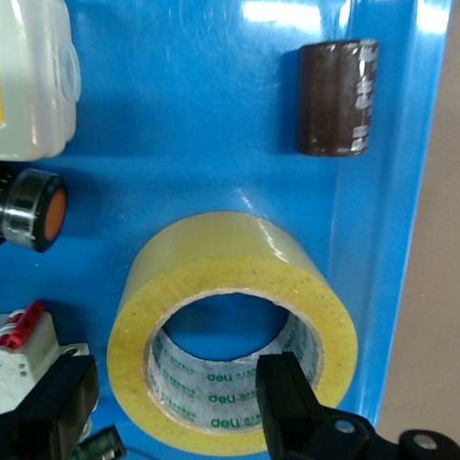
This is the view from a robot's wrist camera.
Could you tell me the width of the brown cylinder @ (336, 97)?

Around 1.1 in across.

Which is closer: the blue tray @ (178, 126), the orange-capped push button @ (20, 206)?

The closer one is the orange-capped push button.

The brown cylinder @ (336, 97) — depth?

About 5.7 in from the camera.

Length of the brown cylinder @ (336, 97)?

around 1.7 in

